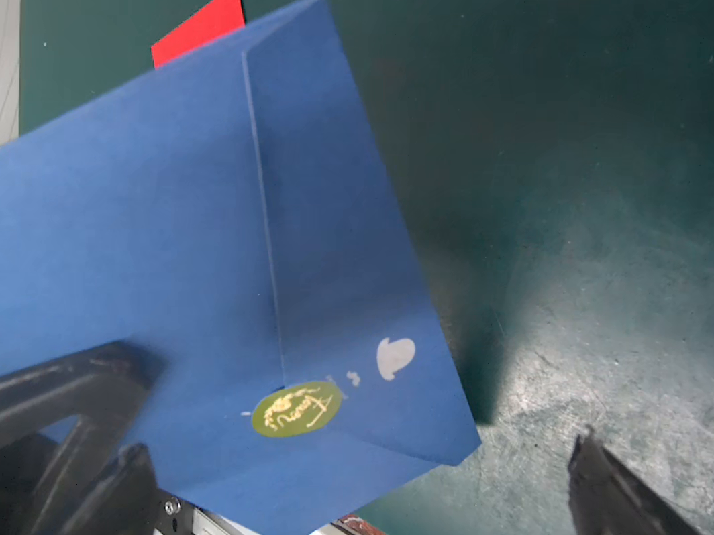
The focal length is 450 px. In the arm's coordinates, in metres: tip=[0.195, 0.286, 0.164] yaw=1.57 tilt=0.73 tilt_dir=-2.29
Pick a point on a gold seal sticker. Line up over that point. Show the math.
Gold seal sticker: pixel (296, 409)
Going straight down, the gripper lands at: (532, 326)
Offset right in the image ~ -0.048 m
Offset up in the image ~ -0.010 m
Image right, in the arm's axes = (cos(yaw), sin(yaw)) = (cos(1.57), sin(1.57)) = (0.001, 1.000)
Image up, in the arm's axes = (-sin(yaw), cos(yaw)) = (-1.000, 0.001)
Move = offset right * image right + offset up * image up = -0.048 * (0.001, 1.000) + (-0.010) * (-1.000, 0.001) = (0.010, -0.048) m
Goal = tip + move = (0.195, 0.286) + (0.010, -0.048) = (0.205, 0.238) m
Distance to move = sqrt(0.010**2 + (-0.048)**2) = 0.049 m
Lined up before the move (within 0.02 m)? 0.049 >= 0.02, so no
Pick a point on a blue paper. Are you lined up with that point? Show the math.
Blue paper: pixel (188, 222)
Going straight down, the gripper lands at: (532, 326)
Offset right in the image ~ -0.031 m
Offset up in the image ~ 0.049 m
Image right, in the arm's axes = (cos(yaw), sin(yaw)) = (cos(1.57), sin(1.57)) = (0.001, 1.000)
Image up, in the arm's axes = (-sin(yaw), cos(yaw)) = (-1.000, 0.001)
Move = offset right * image right + offset up * image up = -0.031 * (0.001, 1.000) + 0.049 * (-1.000, 0.001) = (-0.049, -0.031) m
Goal = tip + move = (0.195, 0.286) + (-0.049, -0.031) = (0.146, 0.255) m
Distance to move = sqrt((-0.049)**2 + (-0.031)**2) = 0.058 m
Lined up (within 0.02 m)? 0.058 >= 0.02, so no
